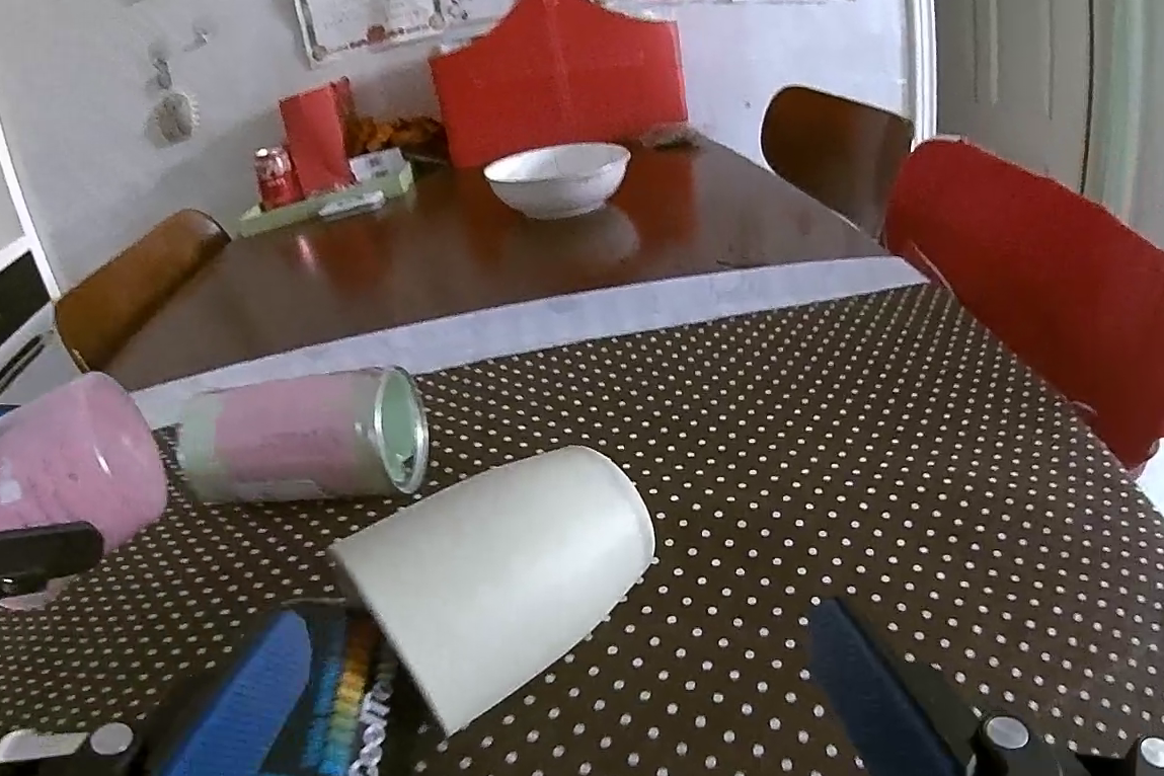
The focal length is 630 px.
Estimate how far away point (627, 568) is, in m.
0.225
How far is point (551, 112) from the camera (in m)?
0.933
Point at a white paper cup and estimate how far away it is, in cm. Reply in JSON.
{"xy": [485, 578], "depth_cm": 19.5}
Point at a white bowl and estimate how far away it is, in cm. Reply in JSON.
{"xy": [569, 180], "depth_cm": 63.2}
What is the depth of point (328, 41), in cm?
98.1
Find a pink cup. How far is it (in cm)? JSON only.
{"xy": [75, 455], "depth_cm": 14.6}
